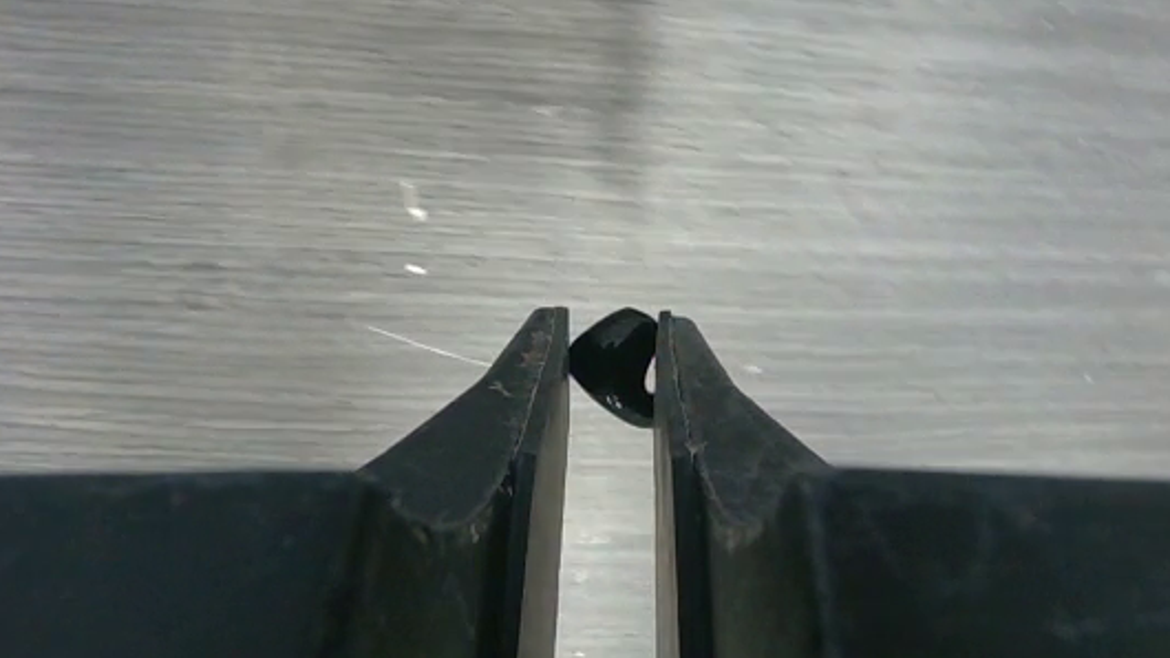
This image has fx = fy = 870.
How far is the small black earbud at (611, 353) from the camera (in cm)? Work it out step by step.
True size ≈ 1.7 cm
Edges: (609, 412), (614, 313)
Size in pixels = √((614 − 609)² + (412 − 313)²) = 99 px
Depth = focal length × true size / size in pixels = 870 × 1.7 / 99 = 14.9 cm
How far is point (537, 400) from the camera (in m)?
0.10
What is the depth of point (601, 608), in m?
0.26
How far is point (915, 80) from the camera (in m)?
0.18
